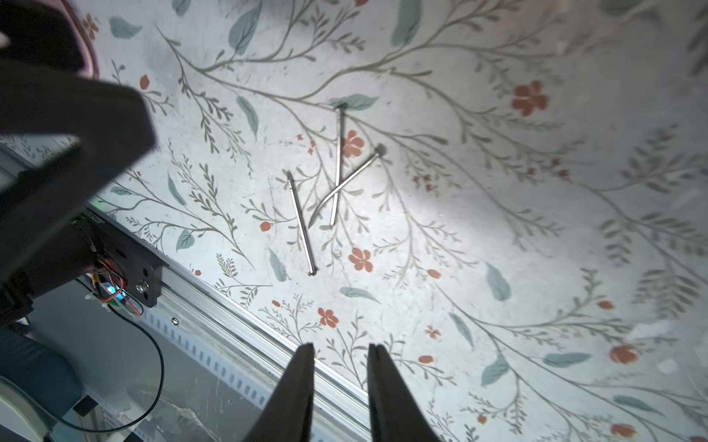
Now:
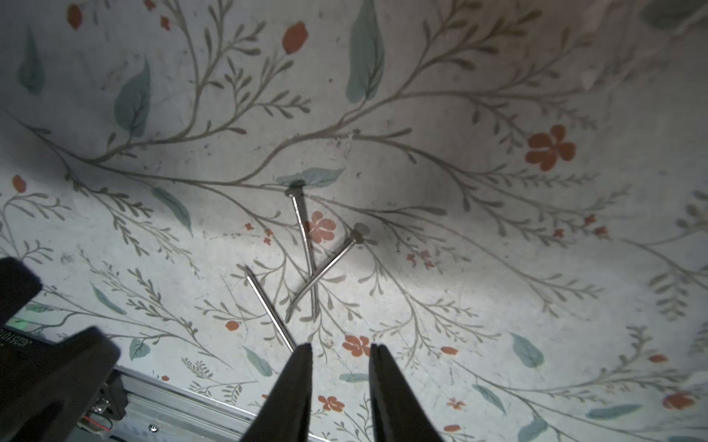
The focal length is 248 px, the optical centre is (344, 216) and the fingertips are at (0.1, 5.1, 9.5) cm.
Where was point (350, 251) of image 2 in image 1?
[371, 168]
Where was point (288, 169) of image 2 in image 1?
[338, 93]
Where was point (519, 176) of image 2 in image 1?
[505, 118]
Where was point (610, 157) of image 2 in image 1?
[573, 110]
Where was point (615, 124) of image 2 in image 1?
[577, 84]
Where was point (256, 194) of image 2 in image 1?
[311, 110]
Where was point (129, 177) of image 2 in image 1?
[224, 86]
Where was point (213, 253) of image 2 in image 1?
[267, 157]
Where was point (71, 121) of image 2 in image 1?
[197, 38]
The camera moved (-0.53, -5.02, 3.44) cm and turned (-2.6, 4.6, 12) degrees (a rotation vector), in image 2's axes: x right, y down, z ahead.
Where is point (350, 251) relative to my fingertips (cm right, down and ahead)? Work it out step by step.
In image 1: (371, 168)
Lens distortion: small
Without the rotation = (371, 168) rotated by (2.6, -4.6, -12) degrees = (340, 154)
Shift in y = 154 - 251 = -97 px
Pixels from centre = 154 - 216 = -62 px
Depth = (focal length * move down - pixels from centre * move ahead) / shift = (248 * (-5.02) - (-62) * 3.44) / (-97) = (-1244.96 - (-213.28)) / (-97) = -1031.68 / (-97) = 10.6 cm
Right of the camera = (x - centre x) * depth / focal length = (350 - 344) * 10.6 / 248 = 0.3 cm
Down from the camera = (y - centre y) * depth / focal length = (251 - 216) * 10.6 / 248 = 1.5 cm
Offset = (right, down, depth) - fingertips = (0.3, 1.5, 10.6) - (0.1, 5.1, 9.5) = (0.2, -3.6, 1.1) cm
Is that point where the fingertips would close? no
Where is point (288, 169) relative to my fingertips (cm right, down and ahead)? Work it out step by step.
In image 1: (338, 93)
Lens distortion: small, but non-square pixels can throw off triangulation
Depth ~ 10.1 cm
Right of the camera = (x - centre x) * depth / focal length = (288 - 344) * 10.1 / 248 = -2.3 cm
Down from the camera = (y - centre y) * depth / focal length = (169 - 216) * 10.1 / 248 = -1.9 cm
Offset = (right, down, depth) - fingertips = (-2.3, -1.9, 10.1) - (0.1, 5.1, 9.5) = (-2.4, -7.0, 0.6) cm
Is that point where the fingertips would close? no
